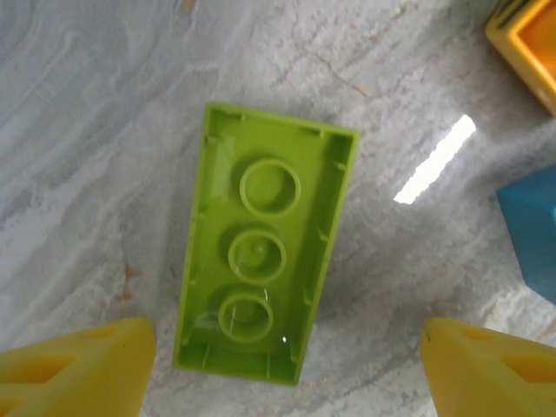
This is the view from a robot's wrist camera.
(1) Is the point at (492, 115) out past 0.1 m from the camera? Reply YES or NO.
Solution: NO
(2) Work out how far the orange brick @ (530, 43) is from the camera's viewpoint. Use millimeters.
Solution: 65 mm, roughly.
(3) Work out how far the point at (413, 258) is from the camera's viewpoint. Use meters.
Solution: 0.091 m or so.
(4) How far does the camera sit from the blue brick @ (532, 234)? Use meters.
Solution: 0.080 m.
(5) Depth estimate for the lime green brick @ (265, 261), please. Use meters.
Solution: It's 0.082 m away.
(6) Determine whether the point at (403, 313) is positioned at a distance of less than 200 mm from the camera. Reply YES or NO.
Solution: YES
